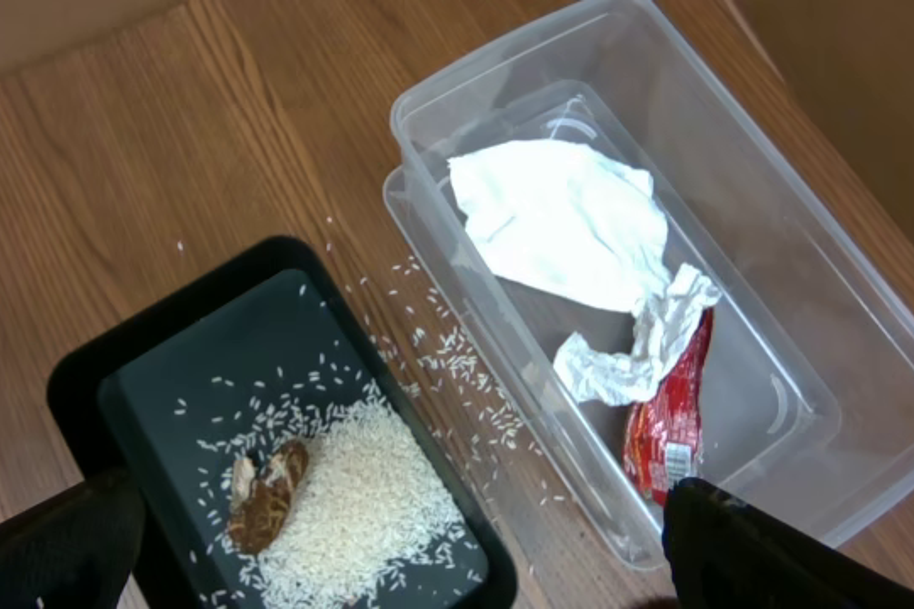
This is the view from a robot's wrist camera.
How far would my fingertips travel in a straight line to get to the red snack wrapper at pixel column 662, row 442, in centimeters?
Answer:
31.6 cm.
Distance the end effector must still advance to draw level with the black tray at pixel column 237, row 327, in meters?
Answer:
0.268 m.
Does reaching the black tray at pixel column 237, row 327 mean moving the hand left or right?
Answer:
Left.
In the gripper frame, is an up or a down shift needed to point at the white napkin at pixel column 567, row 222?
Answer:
Down.
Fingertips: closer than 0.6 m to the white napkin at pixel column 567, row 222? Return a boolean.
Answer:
True
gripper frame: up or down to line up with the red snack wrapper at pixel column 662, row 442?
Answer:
Down.
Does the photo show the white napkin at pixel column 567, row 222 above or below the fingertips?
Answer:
Above.
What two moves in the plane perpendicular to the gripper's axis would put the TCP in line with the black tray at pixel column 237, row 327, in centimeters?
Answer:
Left: 11.8 cm / down: 11.0 cm.
